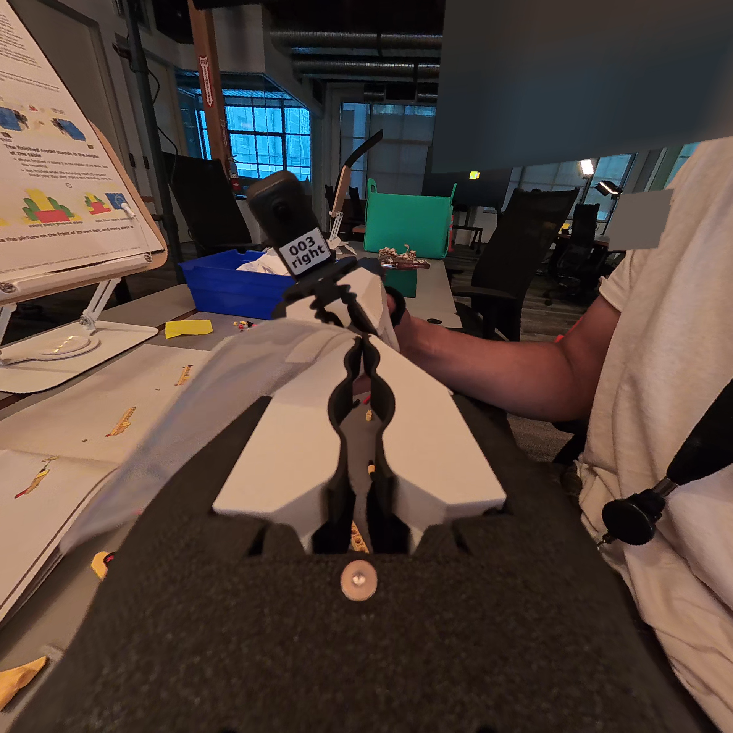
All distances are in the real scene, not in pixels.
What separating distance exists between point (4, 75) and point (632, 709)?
0.72 metres

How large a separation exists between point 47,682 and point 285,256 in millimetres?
269

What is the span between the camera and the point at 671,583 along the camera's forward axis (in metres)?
0.23

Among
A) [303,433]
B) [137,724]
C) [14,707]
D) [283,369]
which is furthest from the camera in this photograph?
[14,707]

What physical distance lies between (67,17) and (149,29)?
1.21 m

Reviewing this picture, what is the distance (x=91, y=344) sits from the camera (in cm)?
49.6

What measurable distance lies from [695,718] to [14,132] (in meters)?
0.83

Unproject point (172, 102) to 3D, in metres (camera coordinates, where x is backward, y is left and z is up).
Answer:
(-4.677, 2.953, 4.009)

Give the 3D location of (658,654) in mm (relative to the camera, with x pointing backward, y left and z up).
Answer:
(-207, -196, -194)

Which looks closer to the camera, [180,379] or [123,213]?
[180,379]

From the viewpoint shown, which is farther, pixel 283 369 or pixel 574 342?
pixel 574 342

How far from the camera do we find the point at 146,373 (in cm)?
44.4

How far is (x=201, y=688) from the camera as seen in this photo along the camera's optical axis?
0.04 metres

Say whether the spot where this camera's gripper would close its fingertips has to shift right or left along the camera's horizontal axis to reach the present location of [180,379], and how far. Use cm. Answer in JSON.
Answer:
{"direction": "left", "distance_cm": 26.4}

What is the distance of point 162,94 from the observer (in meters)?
4.49

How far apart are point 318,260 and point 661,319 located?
0.911 ft

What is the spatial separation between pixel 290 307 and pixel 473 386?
0.798 feet

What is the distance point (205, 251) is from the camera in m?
1.34

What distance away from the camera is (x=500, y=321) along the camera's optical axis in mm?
1255

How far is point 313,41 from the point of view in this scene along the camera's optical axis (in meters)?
4.46

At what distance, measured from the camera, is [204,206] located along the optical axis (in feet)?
4.58

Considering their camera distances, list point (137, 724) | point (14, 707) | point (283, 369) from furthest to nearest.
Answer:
point (14, 707)
point (283, 369)
point (137, 724)

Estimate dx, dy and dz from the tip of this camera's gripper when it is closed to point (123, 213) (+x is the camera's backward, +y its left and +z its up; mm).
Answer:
(-338, 388, 230)

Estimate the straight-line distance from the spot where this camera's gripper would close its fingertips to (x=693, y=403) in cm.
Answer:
23.7

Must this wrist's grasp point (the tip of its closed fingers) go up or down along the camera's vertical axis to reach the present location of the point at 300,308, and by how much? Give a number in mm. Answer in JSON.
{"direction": "up", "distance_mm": 28}

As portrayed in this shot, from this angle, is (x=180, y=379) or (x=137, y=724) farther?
(x=180, y=379)

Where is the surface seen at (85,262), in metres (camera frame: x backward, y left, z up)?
(-0.420, 0.384, 0.141)
